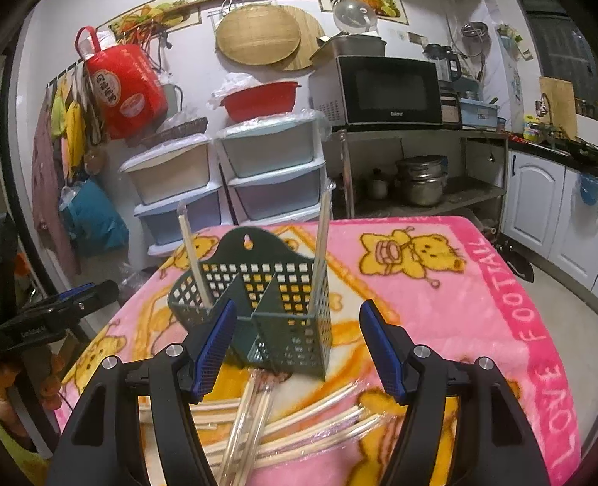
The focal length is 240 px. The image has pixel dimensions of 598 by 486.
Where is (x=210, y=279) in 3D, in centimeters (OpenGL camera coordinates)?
(-11.9, -5.0, -30.2)

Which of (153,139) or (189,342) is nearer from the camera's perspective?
(189,342)

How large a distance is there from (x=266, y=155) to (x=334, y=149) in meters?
0.473

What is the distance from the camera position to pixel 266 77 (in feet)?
2.887

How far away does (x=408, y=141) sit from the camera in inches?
46.31

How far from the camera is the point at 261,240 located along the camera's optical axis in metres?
0.258

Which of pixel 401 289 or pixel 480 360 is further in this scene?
pixel 401 289

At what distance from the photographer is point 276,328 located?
0.215m

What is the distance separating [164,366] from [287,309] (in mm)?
234

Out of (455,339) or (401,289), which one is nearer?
(455,339)

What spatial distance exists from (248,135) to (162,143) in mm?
301

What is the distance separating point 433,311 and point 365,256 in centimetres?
18.8

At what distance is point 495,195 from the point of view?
1.031 metres

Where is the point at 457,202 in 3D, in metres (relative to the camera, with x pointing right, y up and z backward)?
(0.781, 0.200, -0.970)

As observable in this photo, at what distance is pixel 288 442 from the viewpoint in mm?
172

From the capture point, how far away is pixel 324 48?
2.224 feet

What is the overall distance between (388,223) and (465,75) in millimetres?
1303

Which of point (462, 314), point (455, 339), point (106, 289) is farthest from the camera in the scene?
point (462, 314)

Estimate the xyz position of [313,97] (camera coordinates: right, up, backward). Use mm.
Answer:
(65, 651, -922)

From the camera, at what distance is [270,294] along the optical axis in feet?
0.830

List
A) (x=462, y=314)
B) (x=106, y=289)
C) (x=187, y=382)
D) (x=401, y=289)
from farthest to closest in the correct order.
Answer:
(x=401, y=289) > (x=462, y=314) > (x=106, y=289) > (x=187, y=382)

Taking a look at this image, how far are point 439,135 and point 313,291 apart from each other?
962 mm

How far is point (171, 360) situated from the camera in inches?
2.67
